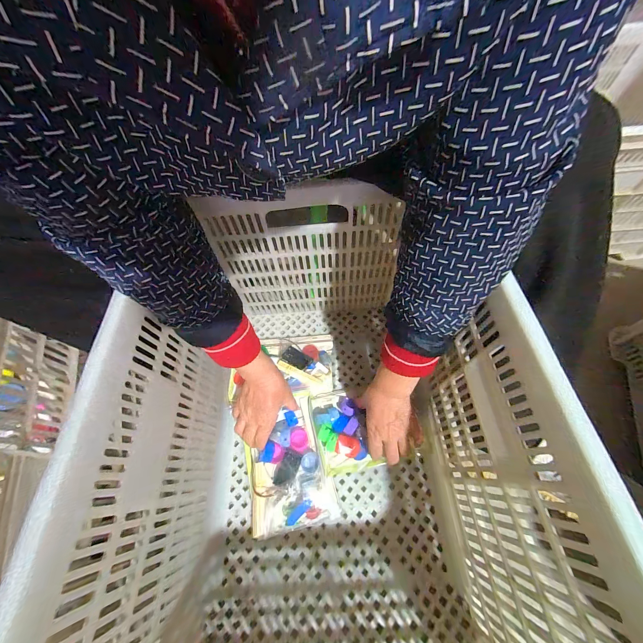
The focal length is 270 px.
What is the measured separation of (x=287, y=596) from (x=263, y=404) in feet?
0.90

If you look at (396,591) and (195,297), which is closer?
(195,297)

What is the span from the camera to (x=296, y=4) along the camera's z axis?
0.11 meters

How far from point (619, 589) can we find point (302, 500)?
357mm

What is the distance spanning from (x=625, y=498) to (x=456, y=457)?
8.73 inches

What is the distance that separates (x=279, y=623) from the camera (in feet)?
1.25

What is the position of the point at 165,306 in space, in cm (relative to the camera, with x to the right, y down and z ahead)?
(-16.5, -1.6, 28.7)

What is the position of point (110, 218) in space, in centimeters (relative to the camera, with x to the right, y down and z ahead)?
(-16.7, -8.1, 21.4)

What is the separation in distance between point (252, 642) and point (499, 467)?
0.41 metres

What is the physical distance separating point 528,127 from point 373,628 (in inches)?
22.98

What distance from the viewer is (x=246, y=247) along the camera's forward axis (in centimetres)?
45.1

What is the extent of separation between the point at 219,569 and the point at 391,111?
59.2cm

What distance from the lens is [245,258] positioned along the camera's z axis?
47.2 centimetres

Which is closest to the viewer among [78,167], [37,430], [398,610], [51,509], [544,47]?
[544,47]

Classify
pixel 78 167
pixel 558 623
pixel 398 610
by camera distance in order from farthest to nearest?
pixel 398 610, pixel 558 623, pixel 78 167

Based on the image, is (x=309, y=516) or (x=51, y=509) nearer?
(x=51, y=509)

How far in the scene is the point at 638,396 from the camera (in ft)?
1.55

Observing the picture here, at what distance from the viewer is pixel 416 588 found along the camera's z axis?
1.290 feet

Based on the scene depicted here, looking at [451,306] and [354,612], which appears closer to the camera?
[451,306]

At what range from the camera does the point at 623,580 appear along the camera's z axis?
17.9cm

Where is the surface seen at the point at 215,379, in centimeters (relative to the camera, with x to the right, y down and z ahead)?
(-18.7, 10.3, 47.8)

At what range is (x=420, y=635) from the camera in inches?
14.60

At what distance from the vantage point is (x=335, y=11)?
111 millimetres
